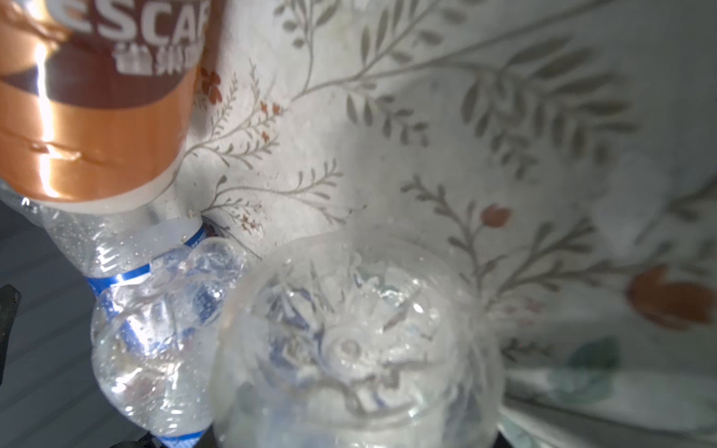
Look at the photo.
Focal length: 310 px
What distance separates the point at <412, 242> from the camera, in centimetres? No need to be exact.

9 cm.

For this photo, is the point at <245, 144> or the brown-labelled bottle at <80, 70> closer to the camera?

The brown-labelled bottle at <80, 70>.

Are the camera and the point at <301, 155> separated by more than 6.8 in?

No.

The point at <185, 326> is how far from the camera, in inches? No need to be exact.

4 in.

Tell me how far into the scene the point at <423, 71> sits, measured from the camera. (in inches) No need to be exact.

3 in.

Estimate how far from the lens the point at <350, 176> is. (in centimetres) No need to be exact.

9 cm.

